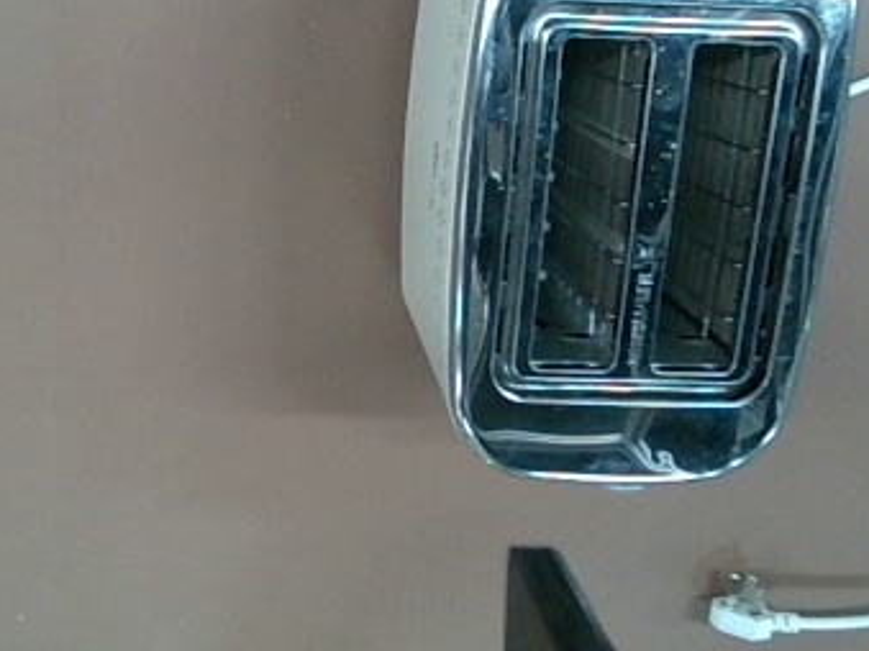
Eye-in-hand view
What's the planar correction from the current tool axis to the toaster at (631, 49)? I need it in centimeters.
right 15 cm; up 9 cm
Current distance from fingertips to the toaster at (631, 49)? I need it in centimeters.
30 cm
